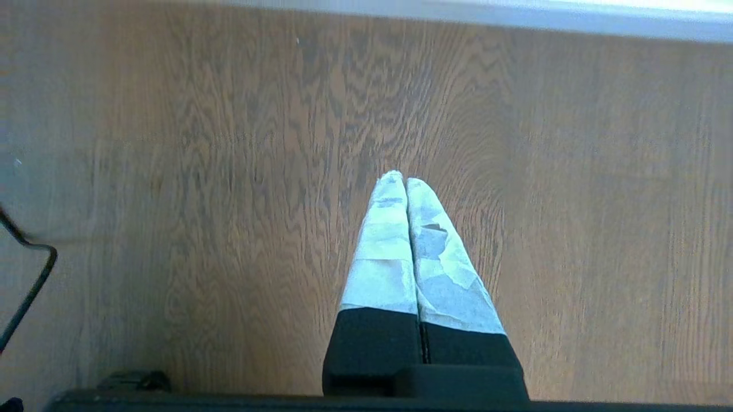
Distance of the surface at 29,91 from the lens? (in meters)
0.581
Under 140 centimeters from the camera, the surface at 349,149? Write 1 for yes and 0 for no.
1
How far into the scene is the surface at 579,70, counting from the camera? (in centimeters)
59.1
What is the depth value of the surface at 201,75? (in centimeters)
58.4
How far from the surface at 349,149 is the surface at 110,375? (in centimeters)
53.6
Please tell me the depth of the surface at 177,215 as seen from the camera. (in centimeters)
58.9
